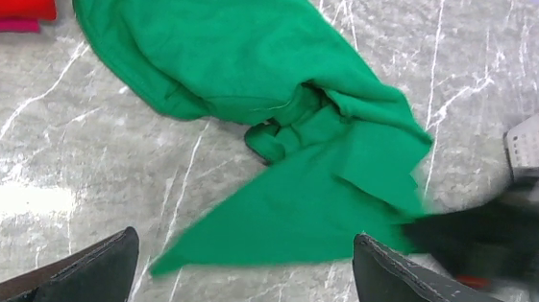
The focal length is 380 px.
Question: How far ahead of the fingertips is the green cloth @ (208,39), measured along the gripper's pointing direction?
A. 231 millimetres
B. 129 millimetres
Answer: A

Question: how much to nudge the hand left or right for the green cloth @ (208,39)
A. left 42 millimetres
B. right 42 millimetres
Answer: A

